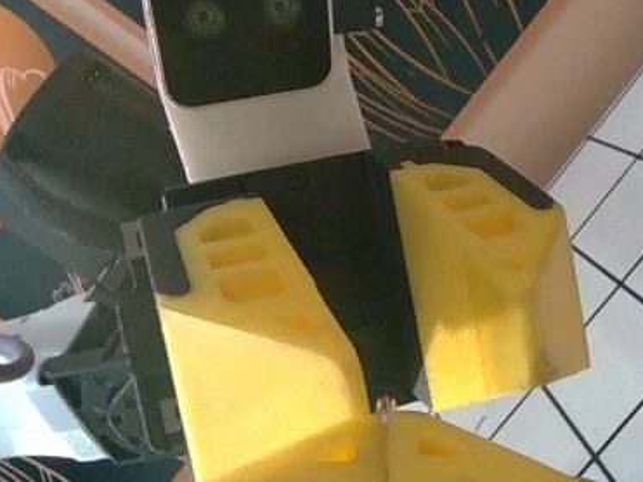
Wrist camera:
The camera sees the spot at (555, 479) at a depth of seven centimetres.
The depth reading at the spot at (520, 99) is seventy-three centimetres.
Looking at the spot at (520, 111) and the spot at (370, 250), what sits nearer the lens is the spot at (370, 250).
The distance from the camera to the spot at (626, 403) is forty-five centimetres.
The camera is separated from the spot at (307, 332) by ten centimetres.
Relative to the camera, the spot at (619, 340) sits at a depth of forty-nine centimetres.
